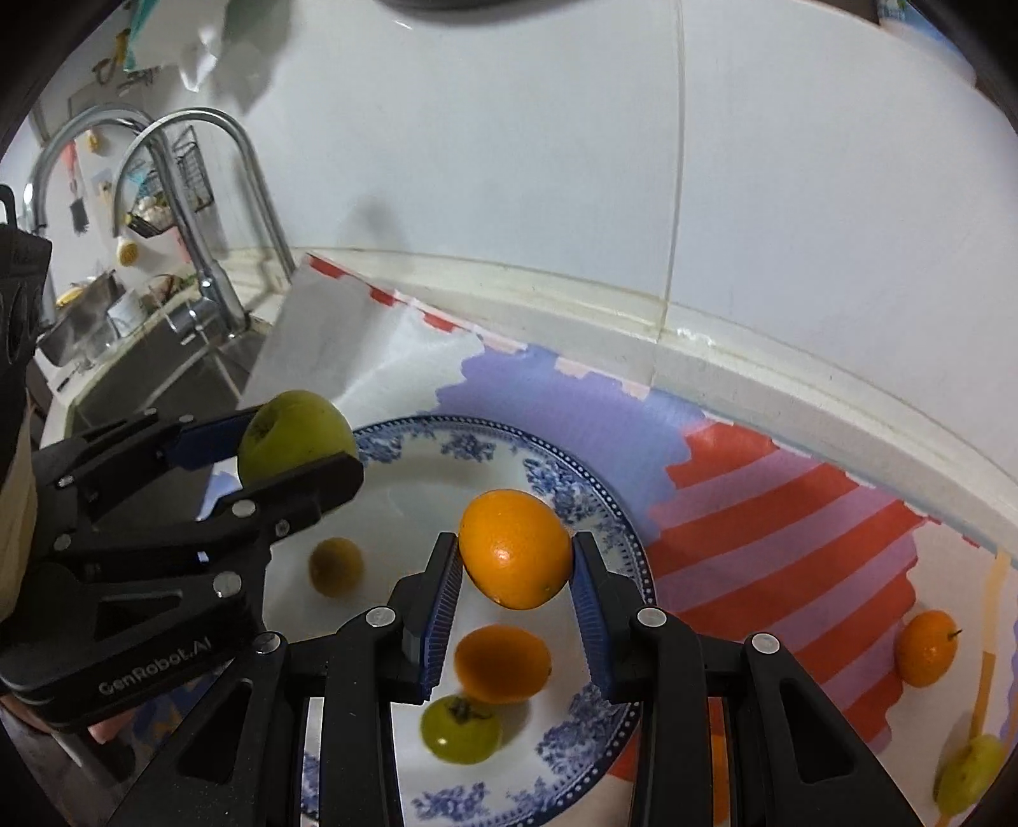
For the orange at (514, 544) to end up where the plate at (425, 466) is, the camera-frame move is 47 millimeters to the left, 13 millimeters up and 103 millimeters forward.
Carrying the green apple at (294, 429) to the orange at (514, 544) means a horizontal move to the right in the frame.
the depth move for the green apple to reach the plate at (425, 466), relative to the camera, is farther
